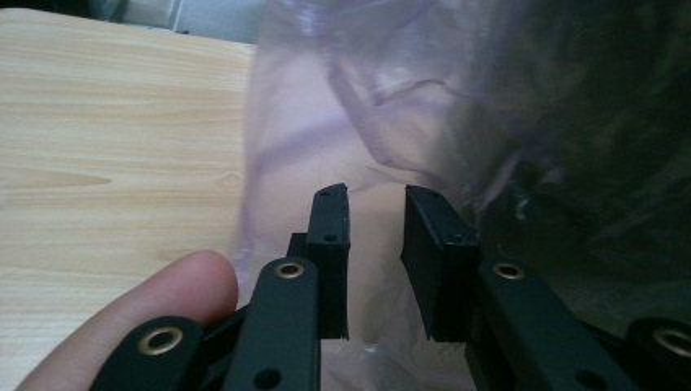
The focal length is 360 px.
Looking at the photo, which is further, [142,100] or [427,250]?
[142,100]

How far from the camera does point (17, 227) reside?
190 mm

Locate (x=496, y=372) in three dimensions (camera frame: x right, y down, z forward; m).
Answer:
(0.029, 0.034, 0.068)

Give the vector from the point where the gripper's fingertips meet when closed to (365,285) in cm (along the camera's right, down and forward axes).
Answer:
(0.3, 4.9, 10.7)

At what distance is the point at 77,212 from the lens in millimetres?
204

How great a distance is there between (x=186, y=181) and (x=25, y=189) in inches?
3.42

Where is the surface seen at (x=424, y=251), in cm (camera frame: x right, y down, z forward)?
(2.0, 1.4, 8.9)

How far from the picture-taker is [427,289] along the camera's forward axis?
86 millimetres

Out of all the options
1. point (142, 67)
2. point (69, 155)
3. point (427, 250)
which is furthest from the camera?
point (142, 67)

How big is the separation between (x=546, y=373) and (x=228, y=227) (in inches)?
7.97

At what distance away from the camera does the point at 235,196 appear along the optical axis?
24.0 cm

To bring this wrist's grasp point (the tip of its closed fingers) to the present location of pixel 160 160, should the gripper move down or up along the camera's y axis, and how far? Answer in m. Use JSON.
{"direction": "up", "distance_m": 0.032}

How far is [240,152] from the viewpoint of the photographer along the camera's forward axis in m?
0.267

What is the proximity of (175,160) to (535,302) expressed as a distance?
0.243 m

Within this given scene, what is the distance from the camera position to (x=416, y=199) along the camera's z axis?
0.331ft

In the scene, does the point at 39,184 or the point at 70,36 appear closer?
the point at 39,184

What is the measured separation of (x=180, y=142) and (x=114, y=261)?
3.96 inches

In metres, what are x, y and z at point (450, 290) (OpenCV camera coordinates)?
(0.024, 0.021, 0.079)

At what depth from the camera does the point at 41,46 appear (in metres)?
0.289

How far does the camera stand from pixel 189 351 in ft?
0.174

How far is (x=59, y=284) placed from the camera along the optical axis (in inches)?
6.97

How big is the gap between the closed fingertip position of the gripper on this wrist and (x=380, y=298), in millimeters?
117

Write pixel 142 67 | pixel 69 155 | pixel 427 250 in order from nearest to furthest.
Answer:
pixel 427 250
pixel 69 155
pixel 142 67

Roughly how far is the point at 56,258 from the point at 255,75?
220 millimetres

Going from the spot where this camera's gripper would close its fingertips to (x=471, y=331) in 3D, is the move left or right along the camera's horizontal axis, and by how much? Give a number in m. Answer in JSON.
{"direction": "right", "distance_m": 0.018}

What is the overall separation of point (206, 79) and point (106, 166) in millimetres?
124

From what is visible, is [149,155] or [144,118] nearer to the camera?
[149,155]
